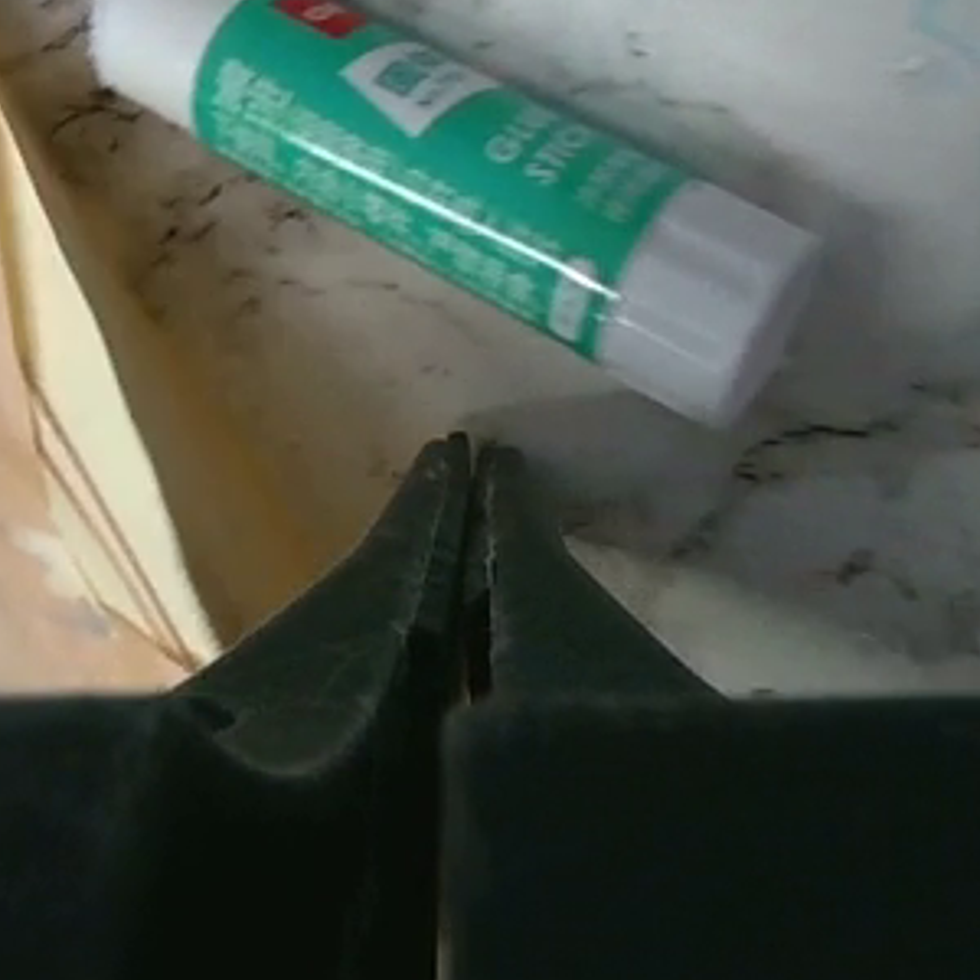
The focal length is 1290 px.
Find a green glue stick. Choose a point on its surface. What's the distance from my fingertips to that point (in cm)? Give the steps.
Where the fingertips would meet: at (482, 478), depth ≈ 14.9 cm
Green glue stick: at (599, 243), depth ≈ 11.0 cm
Ahead = object depth - fingertip depth = 11.0 - 14.9 = -3.9 cm
Right of the fingertips ≈ 1.2 cm
Down from the fingertips ≈ -2.5 cm
Total distance = √(ahead² + right² + down²) = √((-3.9)² + 1.2² + (-2.5)²) = 4.8 cm
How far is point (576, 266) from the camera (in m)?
0.11
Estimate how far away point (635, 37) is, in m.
0.12
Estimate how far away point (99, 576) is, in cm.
20.3
